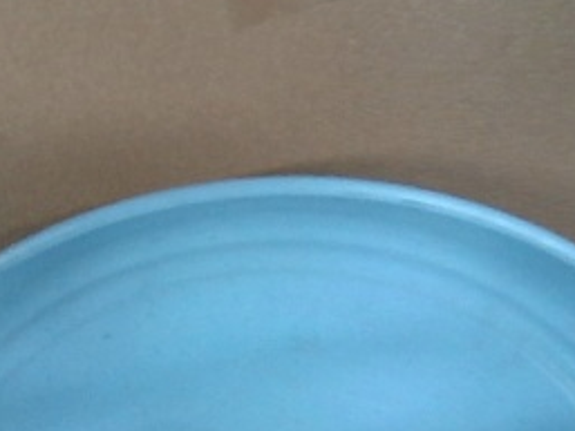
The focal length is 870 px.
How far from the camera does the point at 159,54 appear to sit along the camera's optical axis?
15.7 centimetres

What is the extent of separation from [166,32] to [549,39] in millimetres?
67

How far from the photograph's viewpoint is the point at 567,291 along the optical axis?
154 mm

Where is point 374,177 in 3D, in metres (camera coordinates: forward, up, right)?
(0.163, 0.006, 0.016)

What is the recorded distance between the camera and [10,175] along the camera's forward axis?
0.159 metres

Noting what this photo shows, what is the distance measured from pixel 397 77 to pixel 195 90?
0.117 ft

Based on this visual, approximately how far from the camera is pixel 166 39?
0.157m

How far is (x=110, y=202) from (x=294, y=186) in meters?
0.041

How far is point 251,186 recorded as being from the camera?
0.136 meters

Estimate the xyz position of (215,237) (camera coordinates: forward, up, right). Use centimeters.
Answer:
(15.3, -0.4, -1.3)

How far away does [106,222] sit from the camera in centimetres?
13.4

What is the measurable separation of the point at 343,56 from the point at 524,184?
4.1cm

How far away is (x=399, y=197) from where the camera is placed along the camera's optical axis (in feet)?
0.455

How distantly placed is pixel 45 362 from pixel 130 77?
0.179ft

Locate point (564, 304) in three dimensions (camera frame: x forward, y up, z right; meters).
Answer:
(0.157, -0.016, 0.049)

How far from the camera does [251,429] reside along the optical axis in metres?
0.167

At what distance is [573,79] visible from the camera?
0.163 m

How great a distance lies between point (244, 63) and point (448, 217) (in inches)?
1.81
